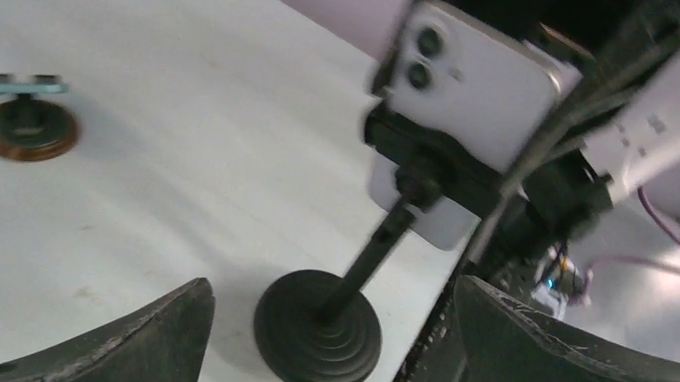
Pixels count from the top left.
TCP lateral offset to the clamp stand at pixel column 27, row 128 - left 0.310 m
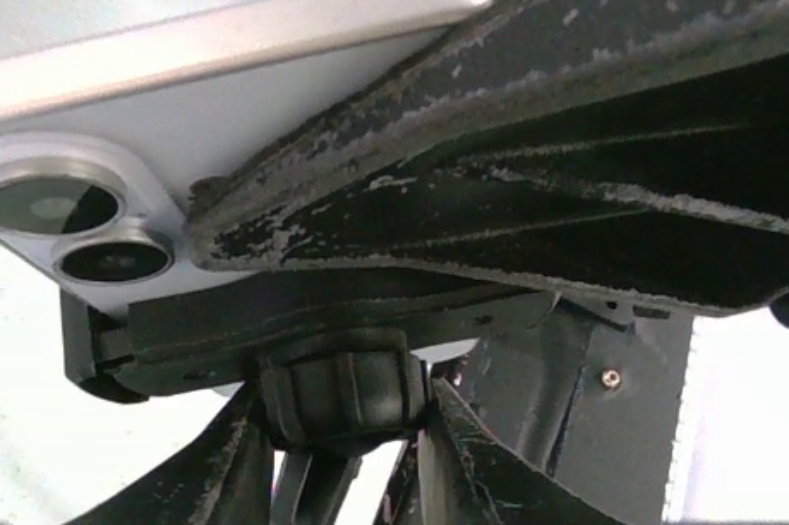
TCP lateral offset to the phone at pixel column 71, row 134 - left 0.026 m
